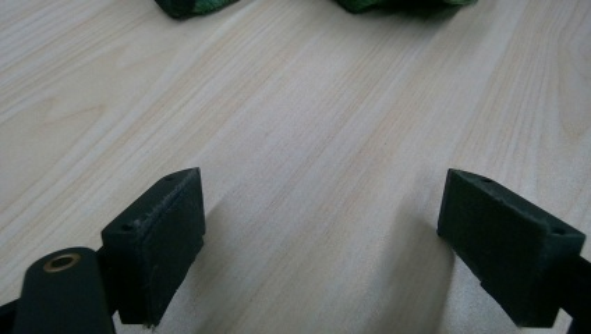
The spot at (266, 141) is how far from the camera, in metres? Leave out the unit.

0.120

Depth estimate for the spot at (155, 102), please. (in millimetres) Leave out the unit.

129

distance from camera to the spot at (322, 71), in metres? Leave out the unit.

0.138

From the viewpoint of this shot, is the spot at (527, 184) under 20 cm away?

yes

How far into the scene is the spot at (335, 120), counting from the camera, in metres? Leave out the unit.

0.125

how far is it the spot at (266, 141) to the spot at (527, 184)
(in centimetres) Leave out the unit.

9.9

